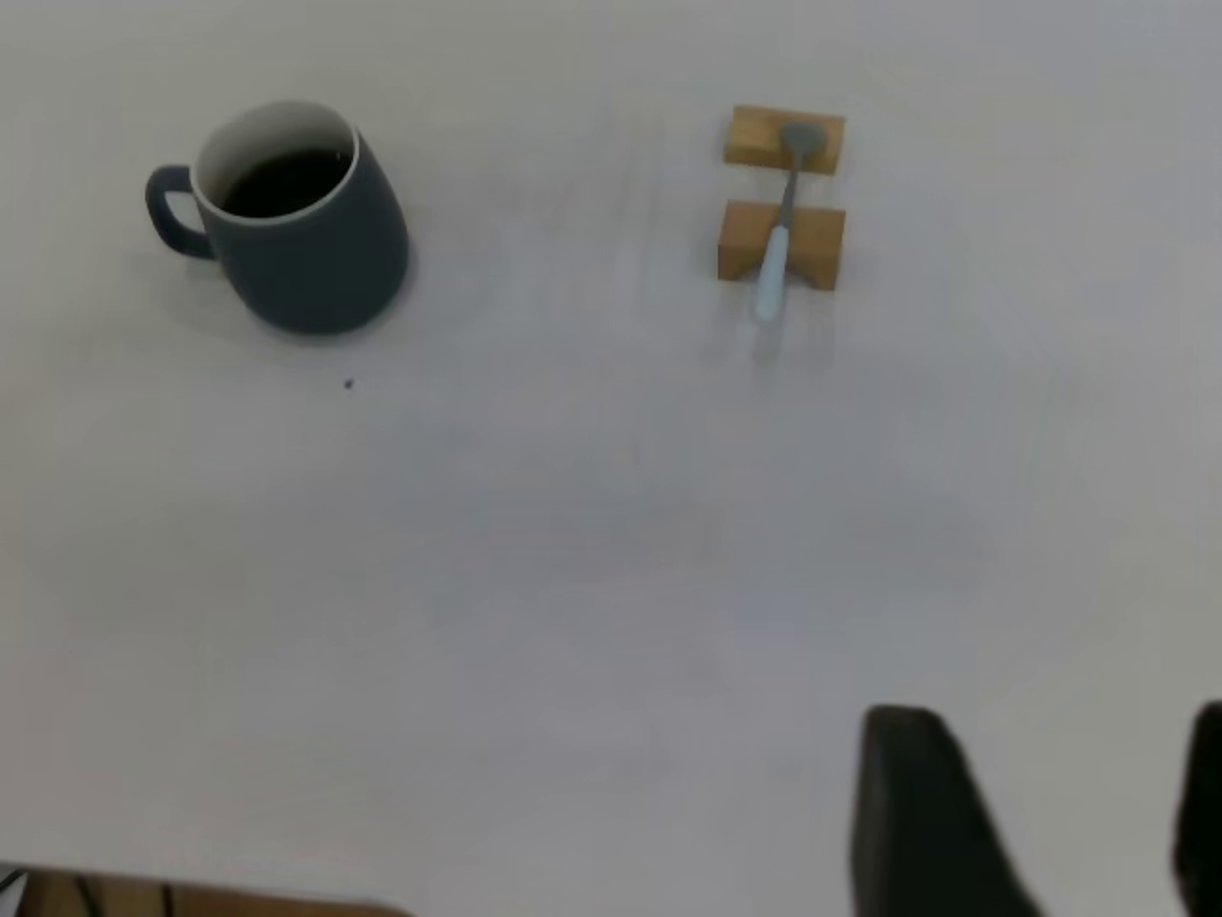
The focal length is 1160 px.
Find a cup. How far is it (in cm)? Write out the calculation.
Position in the image: (316, 268)
Edges: (220, 126), (356, 327)
Apparent size = sqrt((356 - 220)^2 + (327 - 126)^2) = 243 px
Physical size: about 11.5 cm
Depth = focal length * physical size / apparent size = 1160 * 11.5 / 243 = 54.9 cm
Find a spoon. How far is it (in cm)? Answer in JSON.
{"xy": [804, 142], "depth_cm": 61.4}
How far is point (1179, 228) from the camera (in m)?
0.59
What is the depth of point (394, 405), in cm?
57.1
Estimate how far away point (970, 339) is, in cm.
57.0
